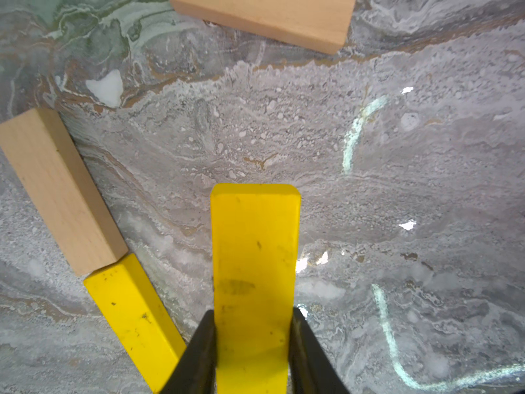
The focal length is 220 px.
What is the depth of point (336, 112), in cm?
12.9
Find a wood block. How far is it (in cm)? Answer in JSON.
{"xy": [33, 138], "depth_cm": 11.9}
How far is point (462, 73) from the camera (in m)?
0.124
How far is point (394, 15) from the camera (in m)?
0.118
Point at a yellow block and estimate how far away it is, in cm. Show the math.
Pixel: (254, 211)
Endpoints: (214, 288), (293, 288)
Span in pixels = 293 - 214 = 79 px
Physical span: about 2.8 cm
Distance = focal length * physical span / span in pixels = 220 * 2.8 / 79 = 7.8 cm
